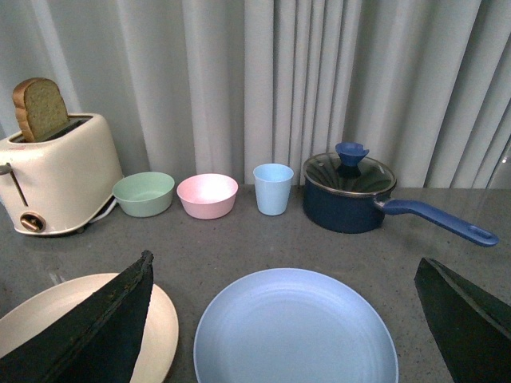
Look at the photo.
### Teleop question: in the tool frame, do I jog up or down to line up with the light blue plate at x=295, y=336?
down

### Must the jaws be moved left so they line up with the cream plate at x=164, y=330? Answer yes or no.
yes

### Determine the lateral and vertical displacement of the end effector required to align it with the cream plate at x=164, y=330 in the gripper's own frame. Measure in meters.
left by 0.117 meters, then down by 0.257 meters

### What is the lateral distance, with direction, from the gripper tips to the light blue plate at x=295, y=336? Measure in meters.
right by 0.040 meters

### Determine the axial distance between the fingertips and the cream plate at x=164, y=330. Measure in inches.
6.6 inches

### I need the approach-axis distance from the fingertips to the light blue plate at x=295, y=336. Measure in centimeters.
17.2 centimeters

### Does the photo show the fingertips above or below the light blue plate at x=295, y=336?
above

